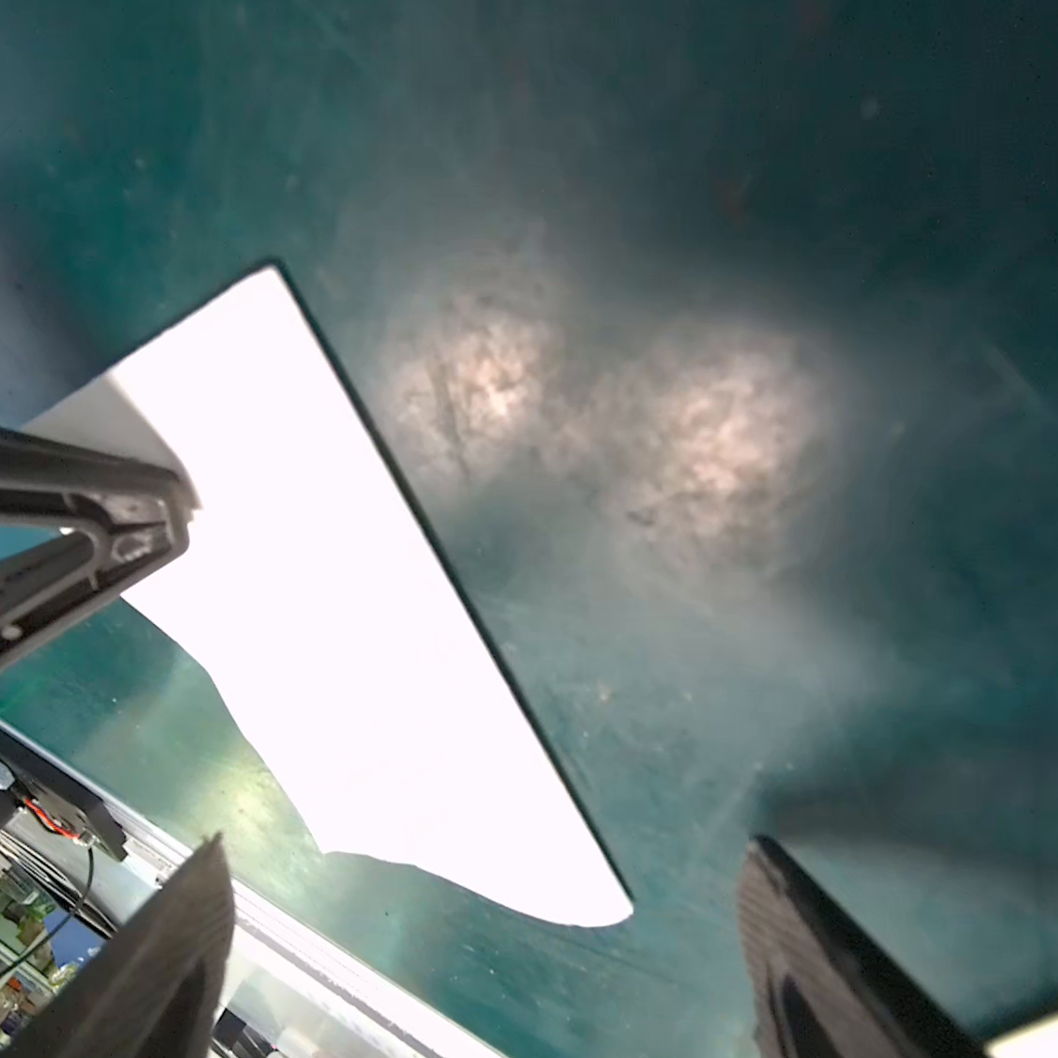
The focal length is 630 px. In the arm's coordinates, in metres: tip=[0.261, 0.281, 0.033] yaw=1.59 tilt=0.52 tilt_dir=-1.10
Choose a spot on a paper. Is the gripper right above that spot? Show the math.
Paper: at (310, 600)
Going straight down, the gripper lands at: (543, 740)
Gap right in the image ≈ -0.050 m
Gap up in the image ≈ 0.011 m
Image right, in the arm's axes = (cos(yaw), sin(yaw)) = (cos(1.59), sin(1.59)) = (-0.019, 1.000)
Image up, in the arm's axes = (-sin(yaw), cos(yaw)) = (-1.000, -0.019)
Move = gap right × image right + gap up × image up = -0.050 × (-0.019, 1.000) + 0.011 × (-1.000, -0.019) = (-0.010, -0.050) m
New position = tip + move = (0.261, 0.281) + (-0.010, -0.050) = (0.251, 0.231) m
Distance to move = √((-0.010)² + (-0.050)²) = 0.051 m
Lined up (within 0.02 m)? 0.051 ≥ 0.02, so no
